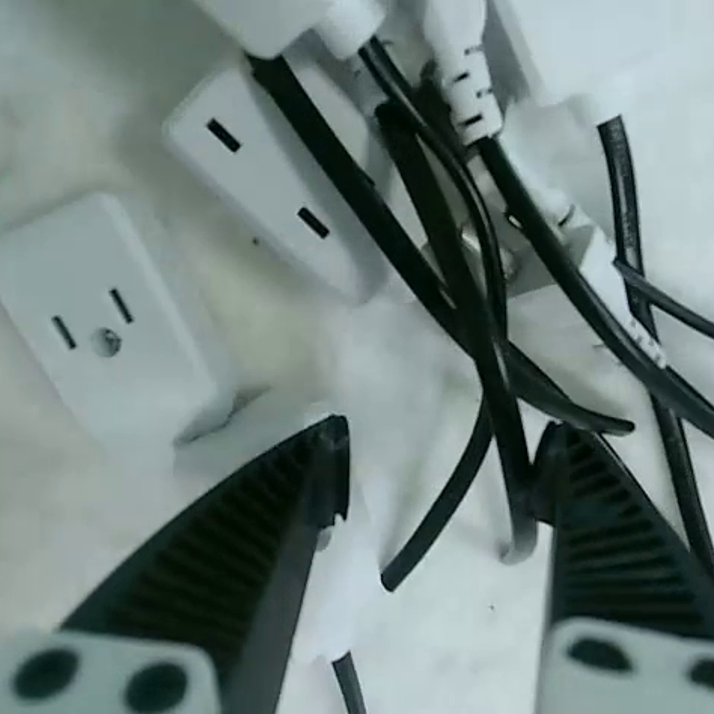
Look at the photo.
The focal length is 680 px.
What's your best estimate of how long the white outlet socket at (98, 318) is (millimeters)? About 50 mm.
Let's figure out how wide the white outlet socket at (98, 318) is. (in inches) I'd put it at 1.3 in.
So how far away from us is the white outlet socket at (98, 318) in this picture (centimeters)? Its depth is about 12.7 cm.
